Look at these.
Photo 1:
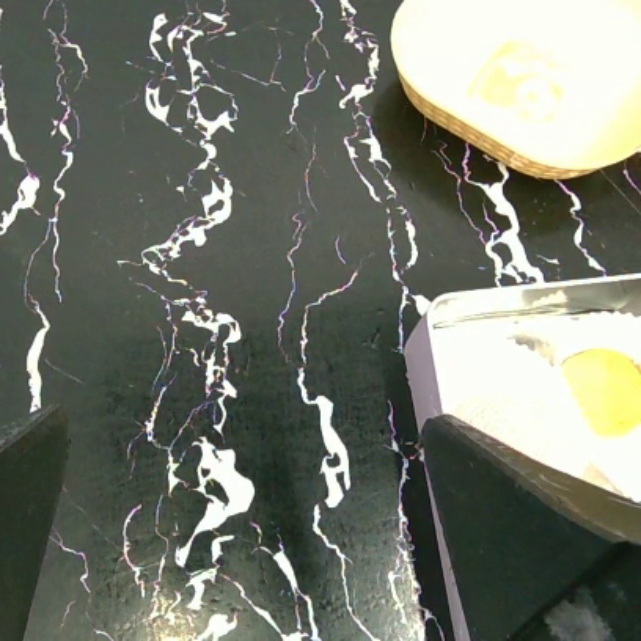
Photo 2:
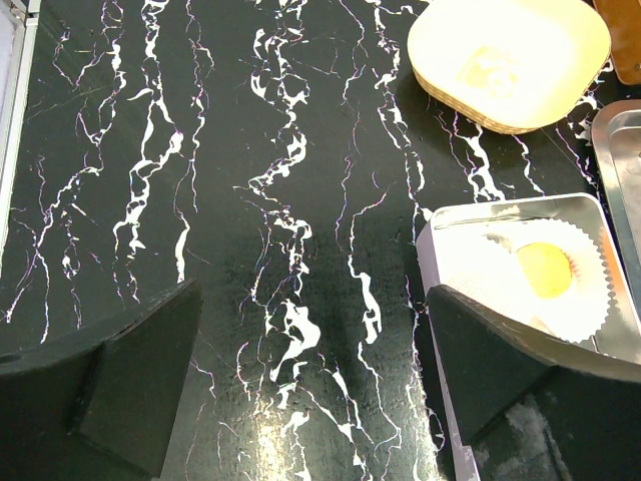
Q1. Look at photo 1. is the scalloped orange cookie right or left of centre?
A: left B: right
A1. B: right

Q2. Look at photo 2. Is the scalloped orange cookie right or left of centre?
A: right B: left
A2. A: right

